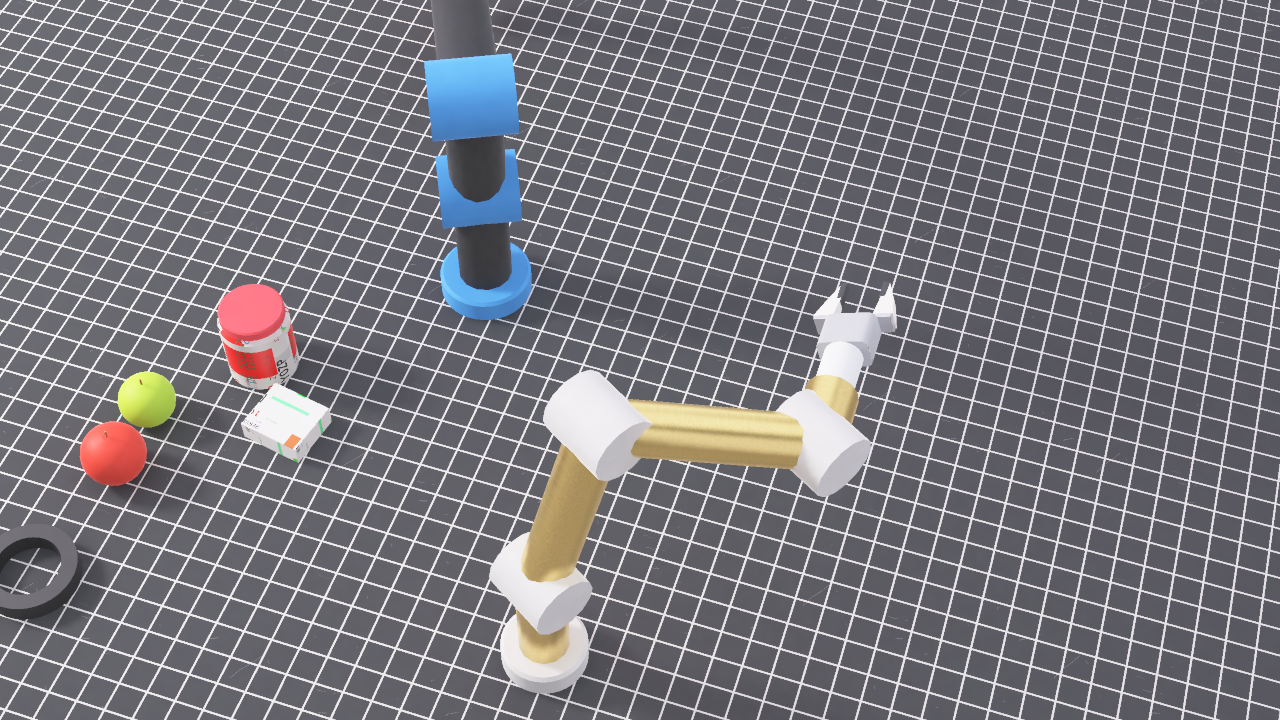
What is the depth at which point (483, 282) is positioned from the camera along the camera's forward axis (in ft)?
7.45

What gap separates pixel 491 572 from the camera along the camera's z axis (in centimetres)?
187.5

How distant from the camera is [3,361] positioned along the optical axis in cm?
224.8

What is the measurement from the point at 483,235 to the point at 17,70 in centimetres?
83.1

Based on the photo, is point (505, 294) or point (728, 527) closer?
point (728, 527)

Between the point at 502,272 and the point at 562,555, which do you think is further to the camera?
the point at 502,272

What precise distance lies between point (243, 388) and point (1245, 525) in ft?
4.03

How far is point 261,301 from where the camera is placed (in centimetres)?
216.8

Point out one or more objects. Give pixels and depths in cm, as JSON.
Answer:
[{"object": "box", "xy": [286, 422], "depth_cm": 216.3}]

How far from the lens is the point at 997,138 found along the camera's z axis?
250.6 centimetres

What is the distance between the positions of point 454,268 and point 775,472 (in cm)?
49.7

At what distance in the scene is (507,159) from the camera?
84.73 inches

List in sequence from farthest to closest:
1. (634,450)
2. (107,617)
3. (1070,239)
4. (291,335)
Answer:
1. (1070,239)
2. (291,335)
3. (107,617)
4. (634,450)

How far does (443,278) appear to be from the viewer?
229.5 cm

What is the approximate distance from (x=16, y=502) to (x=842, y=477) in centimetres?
100.2

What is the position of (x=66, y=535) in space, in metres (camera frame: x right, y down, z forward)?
(-0.664, 0.203, 2.068)

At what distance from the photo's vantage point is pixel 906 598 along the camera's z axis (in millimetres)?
2060

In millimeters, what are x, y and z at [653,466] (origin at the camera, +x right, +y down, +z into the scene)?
(16, 129, 2165)
